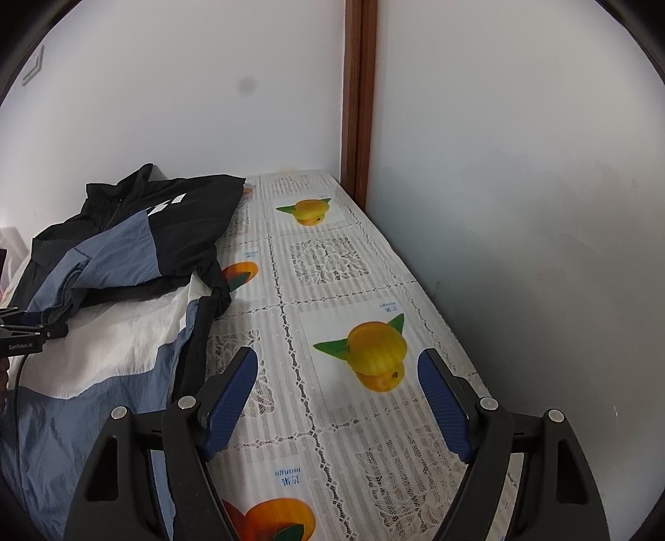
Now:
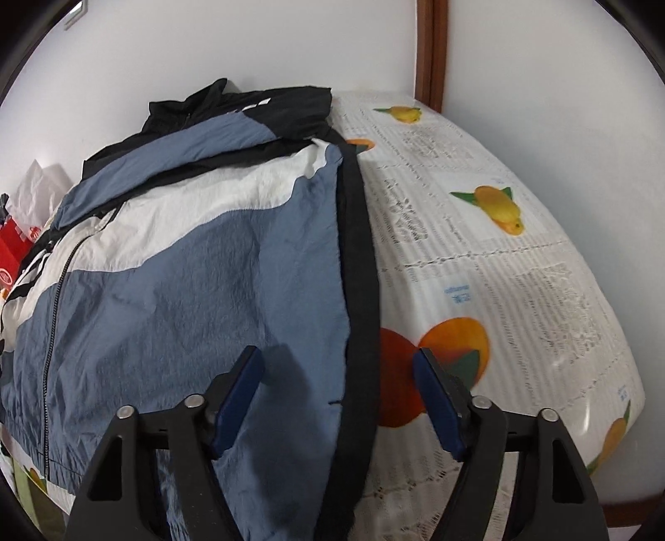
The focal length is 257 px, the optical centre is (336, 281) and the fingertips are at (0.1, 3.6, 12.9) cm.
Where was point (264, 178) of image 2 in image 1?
[140, 337]
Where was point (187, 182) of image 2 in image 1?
[97, 313]
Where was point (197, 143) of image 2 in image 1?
[106, 261]
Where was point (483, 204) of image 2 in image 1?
[355, 353]
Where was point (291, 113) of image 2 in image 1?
[186, 234]
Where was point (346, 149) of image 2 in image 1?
[201, 312]
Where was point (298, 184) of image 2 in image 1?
[159, 356]
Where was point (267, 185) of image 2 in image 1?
[141, 347]
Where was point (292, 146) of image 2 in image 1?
[176, 281]
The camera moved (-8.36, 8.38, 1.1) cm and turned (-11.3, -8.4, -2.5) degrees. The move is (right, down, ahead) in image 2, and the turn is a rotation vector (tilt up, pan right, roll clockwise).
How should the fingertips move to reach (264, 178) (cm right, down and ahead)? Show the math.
In image 1: (140, 337)
Lens distortion: too large to triangulate
Depth ~ 18.7 cm
Right of the camera ~ -5.8 cm
Down from the camera ~ -8.2 cm
Offset = (right, down, depth) - fingertips = (-5.8, -8.2, 18.7) - (0.1, 3.6, 12.9) = (-5.9, -11.8, 5.8) cm
If I closed now, would that point be between the fingertips? no
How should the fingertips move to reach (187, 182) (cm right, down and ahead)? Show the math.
In image 1: (97, 313)
Lens distortion: too large to triangulate
Depth ~ 20.1 cm
Right of the camera ~ -14.2 cm
Down from the camera ~ -9.4 cm
Offset = (right, down, depth) - fingertips = (-14.2, -9.4, 20.1) - (0.1, 3.6, 12.9) = (-14.3, -13.0, 7.2) cm
If I closed now, would that point be between the fingertips? no
